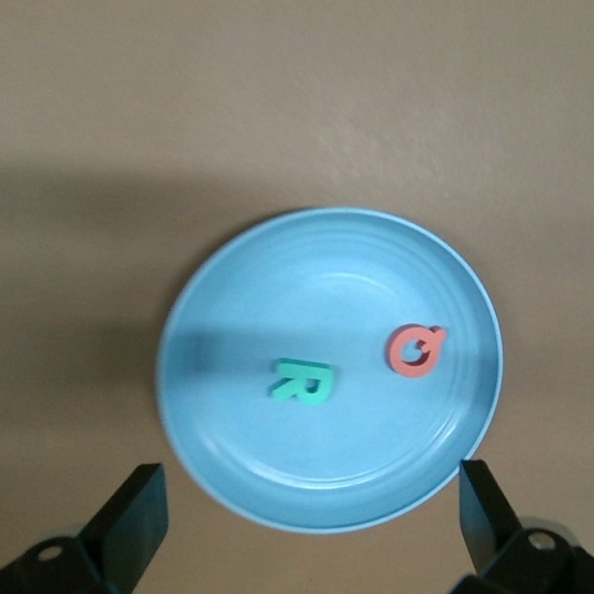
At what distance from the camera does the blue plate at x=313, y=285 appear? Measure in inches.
11
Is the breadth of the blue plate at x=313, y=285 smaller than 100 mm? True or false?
False
